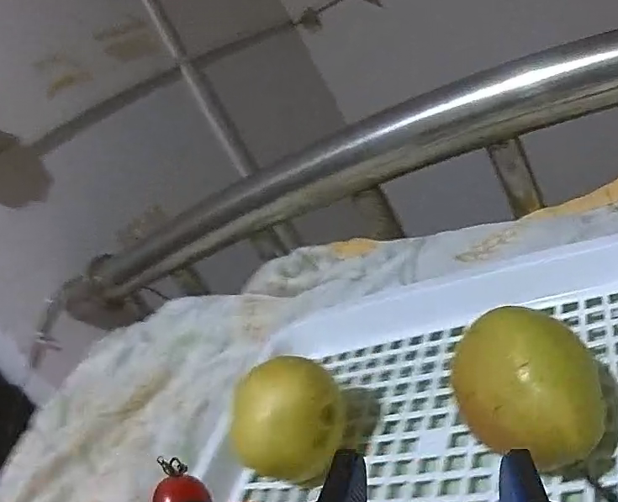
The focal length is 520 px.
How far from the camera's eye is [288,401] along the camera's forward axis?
0.265 meters

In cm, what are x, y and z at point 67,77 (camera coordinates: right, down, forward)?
(-46.7, -33.4, 86.8)

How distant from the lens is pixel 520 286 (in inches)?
12.54

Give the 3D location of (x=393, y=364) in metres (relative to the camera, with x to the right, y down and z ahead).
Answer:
(0.057, 0.077, 0.341)

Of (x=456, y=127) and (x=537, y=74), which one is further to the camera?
(x=456, y=127)

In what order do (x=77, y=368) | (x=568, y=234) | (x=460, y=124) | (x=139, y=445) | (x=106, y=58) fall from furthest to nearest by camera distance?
(x=106, y=58) > (x=77, y=368) > (x=139, y=445) > (x=460, y=124) > (x=568, y=234)

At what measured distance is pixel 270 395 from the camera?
0.884 feet

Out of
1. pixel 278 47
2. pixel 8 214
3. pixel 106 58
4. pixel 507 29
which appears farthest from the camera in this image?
pixel 278 47

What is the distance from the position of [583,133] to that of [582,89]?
1.061 m

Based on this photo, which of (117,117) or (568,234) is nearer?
(568,234)

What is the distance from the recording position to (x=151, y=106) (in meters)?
1.020

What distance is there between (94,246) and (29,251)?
12.8 centimetres

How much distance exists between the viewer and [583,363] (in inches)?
7.42

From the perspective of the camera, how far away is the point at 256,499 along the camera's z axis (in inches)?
11.72

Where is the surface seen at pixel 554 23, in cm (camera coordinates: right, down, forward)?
(61.2, -63.8, 118.6)

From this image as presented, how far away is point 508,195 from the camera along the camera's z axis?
42.8 cm

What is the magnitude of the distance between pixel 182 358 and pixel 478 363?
1.260ft

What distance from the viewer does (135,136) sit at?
0.972m

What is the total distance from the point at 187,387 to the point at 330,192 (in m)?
0.229

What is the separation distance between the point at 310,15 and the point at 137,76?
2.220ft

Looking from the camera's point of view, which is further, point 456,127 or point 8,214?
point 8,214

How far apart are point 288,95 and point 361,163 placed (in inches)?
40.16

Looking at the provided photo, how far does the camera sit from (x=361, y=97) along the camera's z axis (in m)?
1.552
